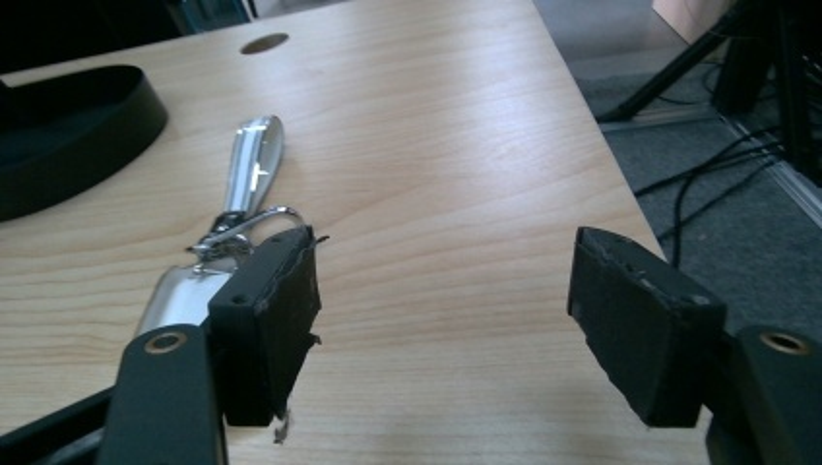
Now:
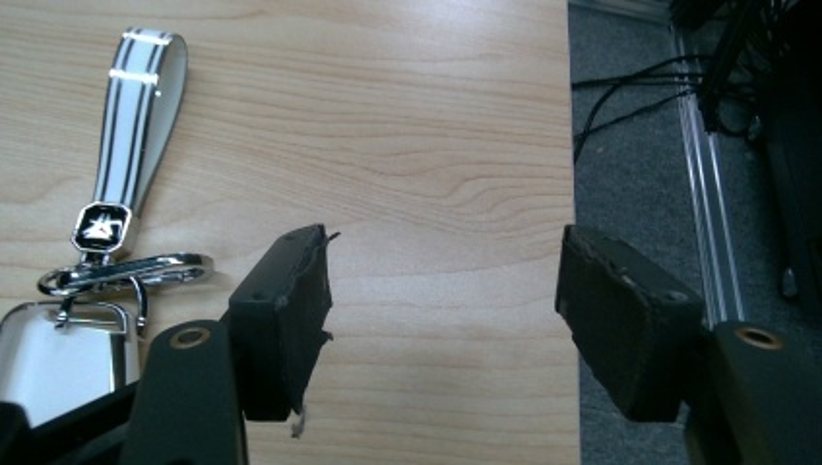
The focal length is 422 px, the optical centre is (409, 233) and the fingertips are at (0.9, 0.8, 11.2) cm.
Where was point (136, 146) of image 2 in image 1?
[252, 168]
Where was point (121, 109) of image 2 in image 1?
[243, 148]
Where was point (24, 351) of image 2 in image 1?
[173, 299]
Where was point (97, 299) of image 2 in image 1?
[224, 252]
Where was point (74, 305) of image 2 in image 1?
[208, 259]
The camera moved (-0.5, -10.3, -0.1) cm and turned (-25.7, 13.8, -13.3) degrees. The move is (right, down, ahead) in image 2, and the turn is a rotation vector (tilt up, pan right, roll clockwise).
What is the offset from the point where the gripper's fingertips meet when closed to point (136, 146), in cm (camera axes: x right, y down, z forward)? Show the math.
In image 1: (252, 168)
Lens distortion: small
Corrected for the turn = (252, 168) rotated by (25.7, -13.8, 13.3) degrees = (119, -154)
Disparity in y = -154 - 146 = -300 px
Pixels from centre = -154 - 233 = -387 px
Depth = (focal length * move down - pixels from centre * move ahead) / disparity = (422 * (-10.3) - (-387) * (-0.1)) / (-300) = (-4346.6 - 38.7) / (-300) = -4385.3 / (-300) = 14.6 cm
Right of the camera = (x - centre x) * depth / focal length = (136 - 409) * 14.6 / 422 = -9.4 cm
Down from the camera = (y - centre y) * depth / focal length = (146 - 233) * 14.6 / 422 = -3.0 cm
From the fingertips = (right, down, depth) - fingertips = (-9.4, -3.0, 14.6) - (0.9, 0.8, 11.2) = (-10.3, -3.8, 3.4) cm
If I closed now, would that point be between the fingertips? no
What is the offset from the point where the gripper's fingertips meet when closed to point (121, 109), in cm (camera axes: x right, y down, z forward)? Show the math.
In image 1: (243, 148)
Lens distortion: small
Corrected for the turn = (243, 148) rotated by (25.7, -13.8, 13.3) degrees = (104, -196)
Disparity in y = -196 - 109 = -305 px
Pixels from centre = -196 - 233 = -429 px
Depth = (focal length * move down - pixels from centre * move ahead) / disparity = (422 * (-10.3) - (-429) * (-0.1)) / (-305) = (-4346.6 - 42.9) / (-305) = -4389.5 / (-305) = 14.4 cm
Right of the camera = (x - centre x) * depth / focal length = (121 - 409) * 14.4 / 422 = -9.8 cm
Down from the camera = (y - centre y) * depth / focal length = (109 - 233) * 14.4 / 422 = -4.2 cm
From the fingertips = (right, down, depth) - fingertips = (-9.8, -4.2, 14.4) - (0.9, 0.8, 11.2) = (-10.7, -5.0, 3.2) cm
If I closed now, would that point be between the fingertips? no
